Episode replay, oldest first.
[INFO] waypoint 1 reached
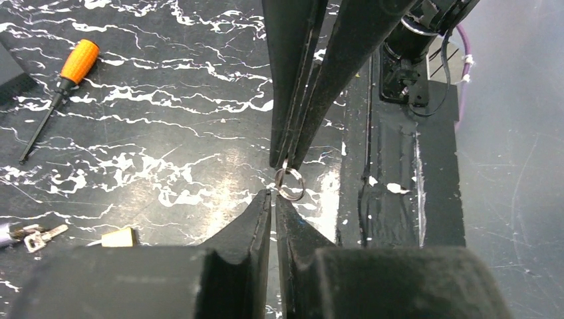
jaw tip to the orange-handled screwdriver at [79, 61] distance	38.7 centimeters
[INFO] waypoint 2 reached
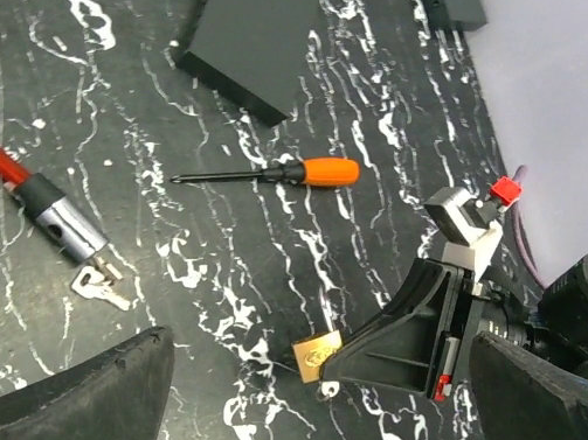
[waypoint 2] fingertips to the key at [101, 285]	24.9 centimeters
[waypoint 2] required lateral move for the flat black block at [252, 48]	left
